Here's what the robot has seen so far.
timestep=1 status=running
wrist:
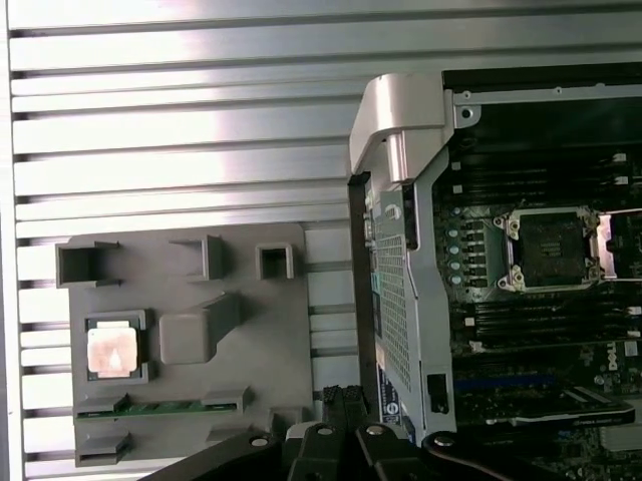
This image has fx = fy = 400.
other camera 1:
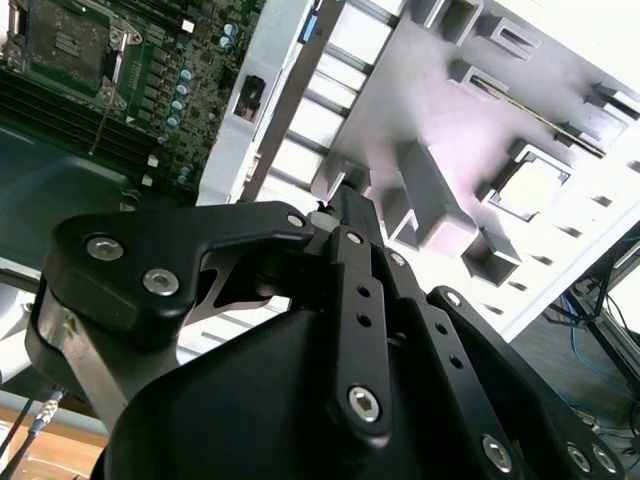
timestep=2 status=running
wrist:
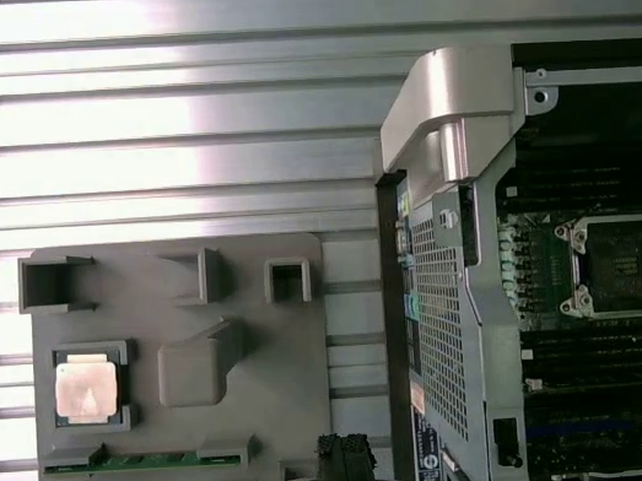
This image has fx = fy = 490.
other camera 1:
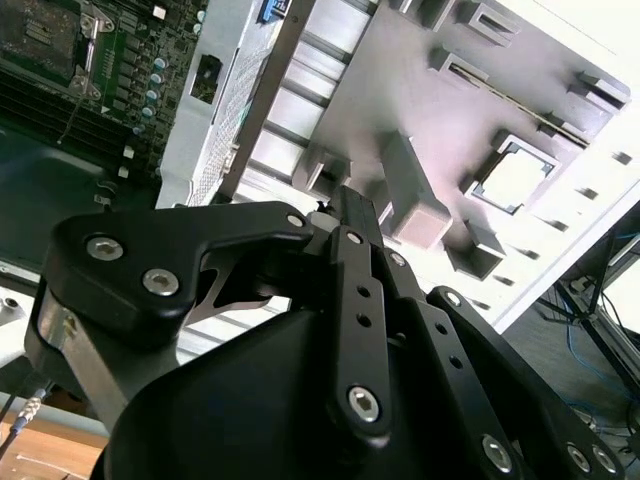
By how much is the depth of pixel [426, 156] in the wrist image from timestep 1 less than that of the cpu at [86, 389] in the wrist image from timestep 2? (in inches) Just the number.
5
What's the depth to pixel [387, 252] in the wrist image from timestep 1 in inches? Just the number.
11
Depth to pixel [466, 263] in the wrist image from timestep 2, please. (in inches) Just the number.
9
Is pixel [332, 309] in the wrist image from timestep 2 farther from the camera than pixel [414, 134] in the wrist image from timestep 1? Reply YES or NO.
YES
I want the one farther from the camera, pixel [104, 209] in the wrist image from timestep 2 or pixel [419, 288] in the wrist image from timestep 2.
pixel [104, 209] in the wrist image from timestep 2
